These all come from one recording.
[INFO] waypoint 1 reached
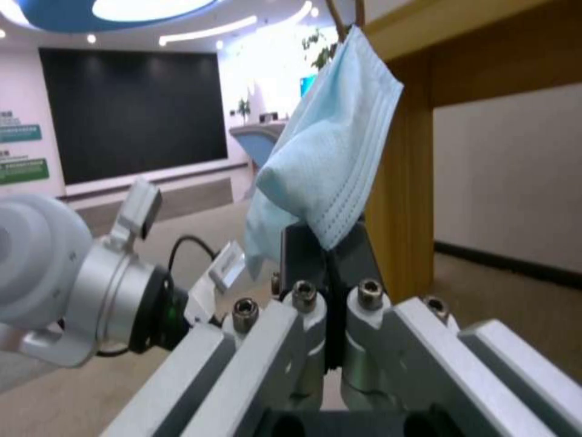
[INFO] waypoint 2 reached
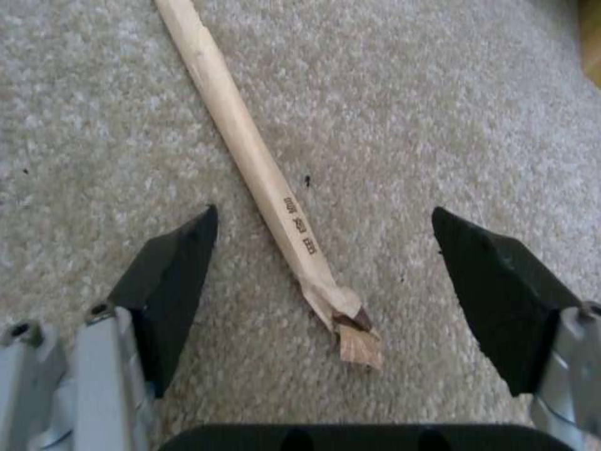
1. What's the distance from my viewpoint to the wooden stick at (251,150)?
Approximately 12.8 centimetres.
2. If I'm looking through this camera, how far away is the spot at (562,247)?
Approximately 20.5 centimetres.
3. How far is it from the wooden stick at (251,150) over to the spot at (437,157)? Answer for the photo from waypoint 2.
Approximately 12.7 centimetres.
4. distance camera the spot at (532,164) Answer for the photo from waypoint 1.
Approximately 118.2 centimetres.
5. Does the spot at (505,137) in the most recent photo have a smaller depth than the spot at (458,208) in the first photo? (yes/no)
Yes.
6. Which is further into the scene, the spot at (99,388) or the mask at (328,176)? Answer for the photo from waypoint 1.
The spot at (99,388).
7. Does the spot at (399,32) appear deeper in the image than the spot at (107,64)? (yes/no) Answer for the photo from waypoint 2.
Yes.
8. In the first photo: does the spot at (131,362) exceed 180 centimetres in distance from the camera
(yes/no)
No.
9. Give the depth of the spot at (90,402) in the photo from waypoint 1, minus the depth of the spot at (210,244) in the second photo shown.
76.4 centimetres.
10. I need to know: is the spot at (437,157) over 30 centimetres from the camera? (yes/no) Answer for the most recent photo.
No.
